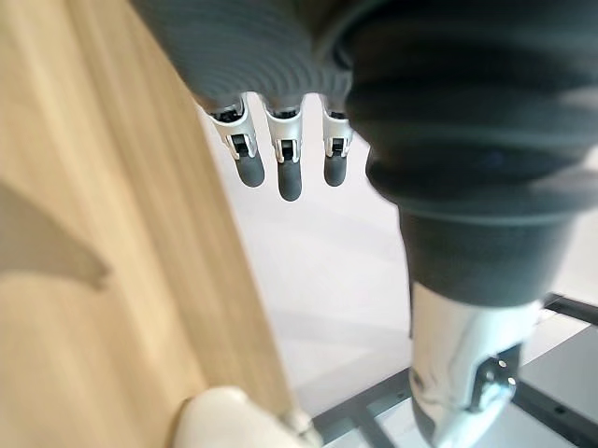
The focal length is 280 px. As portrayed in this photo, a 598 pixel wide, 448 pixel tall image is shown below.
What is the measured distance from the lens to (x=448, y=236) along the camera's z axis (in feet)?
0.185

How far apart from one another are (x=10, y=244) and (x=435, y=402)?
0.145 m

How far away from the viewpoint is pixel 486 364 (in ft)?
0.217

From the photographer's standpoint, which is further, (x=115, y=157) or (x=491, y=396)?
(x=115, y=157)

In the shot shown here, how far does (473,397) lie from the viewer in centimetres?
8.2

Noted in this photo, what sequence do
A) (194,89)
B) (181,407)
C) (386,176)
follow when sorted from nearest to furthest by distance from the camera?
1. (386,176)
2. (194,89)
3. (181,407)

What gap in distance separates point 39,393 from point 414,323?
0.107m

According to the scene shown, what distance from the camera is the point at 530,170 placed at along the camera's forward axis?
4.4cm

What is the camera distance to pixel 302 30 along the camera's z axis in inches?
2.44

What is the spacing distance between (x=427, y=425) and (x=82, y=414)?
117 mm

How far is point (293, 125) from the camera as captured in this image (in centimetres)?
12.7

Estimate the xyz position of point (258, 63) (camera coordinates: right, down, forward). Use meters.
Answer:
(-0.014, -0.046, 0.075)

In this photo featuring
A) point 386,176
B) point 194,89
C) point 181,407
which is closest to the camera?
point 386,176

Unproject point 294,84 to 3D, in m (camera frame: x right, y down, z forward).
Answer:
(-0.004, -0.044, 0.083)

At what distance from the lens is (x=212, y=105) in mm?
96

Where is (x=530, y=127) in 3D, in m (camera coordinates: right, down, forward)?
(0.032, -0.016, 0.041)

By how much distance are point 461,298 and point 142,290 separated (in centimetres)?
15.6

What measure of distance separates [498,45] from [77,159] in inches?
6.73

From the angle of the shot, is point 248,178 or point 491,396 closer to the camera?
point 491,396

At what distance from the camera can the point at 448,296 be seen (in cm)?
6.4

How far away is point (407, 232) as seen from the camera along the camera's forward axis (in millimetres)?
66

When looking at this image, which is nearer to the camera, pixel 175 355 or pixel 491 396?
pixel 491 396

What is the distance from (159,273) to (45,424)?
12.7 centimetres
